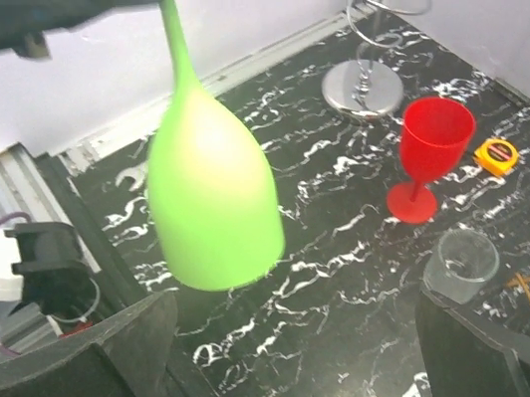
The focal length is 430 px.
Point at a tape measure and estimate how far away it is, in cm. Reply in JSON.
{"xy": [497, 154], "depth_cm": 67.9}
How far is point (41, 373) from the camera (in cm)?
7.6
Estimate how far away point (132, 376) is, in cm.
10.8
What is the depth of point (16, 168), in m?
0.689
